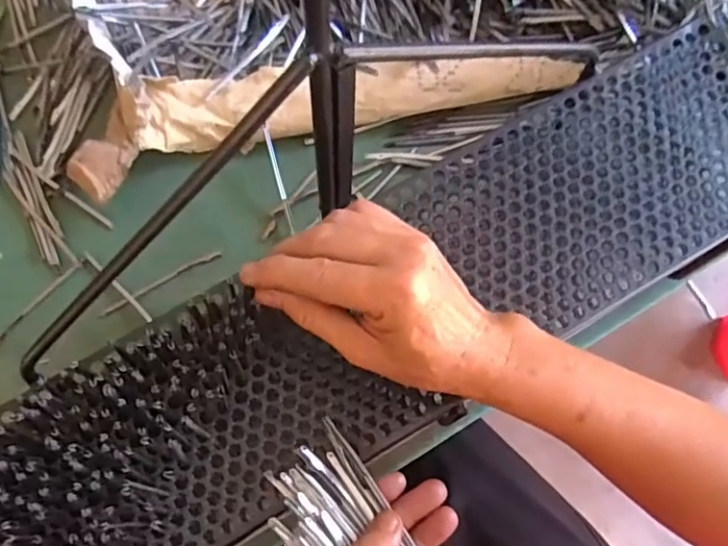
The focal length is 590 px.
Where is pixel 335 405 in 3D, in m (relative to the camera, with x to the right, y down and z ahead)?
(-0.017, 0.081, 0.346)

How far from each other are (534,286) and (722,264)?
0.980 m

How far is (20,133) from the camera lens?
503 millimetres

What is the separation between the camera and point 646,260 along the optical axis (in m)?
0.380

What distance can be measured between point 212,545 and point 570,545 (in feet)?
0.927

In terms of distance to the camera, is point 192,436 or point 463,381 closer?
point 463,381

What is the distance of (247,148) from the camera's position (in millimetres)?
495

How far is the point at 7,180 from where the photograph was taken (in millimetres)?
483

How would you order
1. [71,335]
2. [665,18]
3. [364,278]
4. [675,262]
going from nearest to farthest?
[364,278] < [675,262] < [71,335] < [665,18]

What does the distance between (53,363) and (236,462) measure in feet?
0.656

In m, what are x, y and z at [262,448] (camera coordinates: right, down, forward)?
(-0.060, 0.104, 0.333)

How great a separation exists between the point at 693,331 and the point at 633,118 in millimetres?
843

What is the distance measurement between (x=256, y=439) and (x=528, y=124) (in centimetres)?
27.5

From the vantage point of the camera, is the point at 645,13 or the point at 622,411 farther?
the point at 645,13

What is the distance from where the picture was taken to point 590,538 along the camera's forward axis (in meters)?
0.450

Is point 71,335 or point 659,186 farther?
point 71,335

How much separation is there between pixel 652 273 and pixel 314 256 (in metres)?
0.227

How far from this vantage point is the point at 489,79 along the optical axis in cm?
49.3

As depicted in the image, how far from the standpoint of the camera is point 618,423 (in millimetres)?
289

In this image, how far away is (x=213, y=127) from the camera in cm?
48.1

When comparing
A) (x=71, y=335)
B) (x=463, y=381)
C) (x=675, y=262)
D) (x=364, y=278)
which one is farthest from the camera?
(x=71, y=335)

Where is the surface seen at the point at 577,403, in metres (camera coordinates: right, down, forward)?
(0.107, 0.067, 0.291)

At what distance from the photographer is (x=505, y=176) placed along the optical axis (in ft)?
1.310
